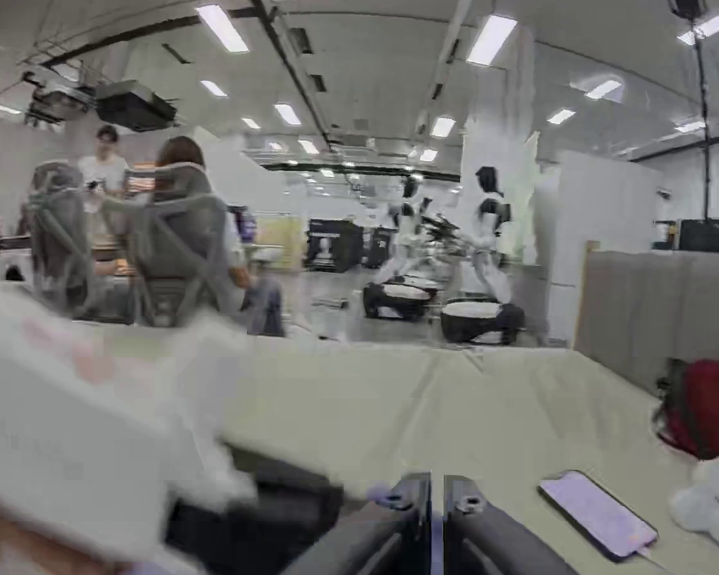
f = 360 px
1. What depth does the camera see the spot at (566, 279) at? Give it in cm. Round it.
The spot at (566, 279) sits about 274 cm away.
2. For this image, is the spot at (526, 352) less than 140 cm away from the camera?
yes
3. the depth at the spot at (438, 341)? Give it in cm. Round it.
It's roughly 301 cm from the lens.
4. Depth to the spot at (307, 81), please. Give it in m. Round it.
Approximately 6.67 m.
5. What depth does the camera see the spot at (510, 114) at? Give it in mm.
Its depth is about 5314 mm.
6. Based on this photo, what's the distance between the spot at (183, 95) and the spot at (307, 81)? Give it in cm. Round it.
Estimated: 255 cm.
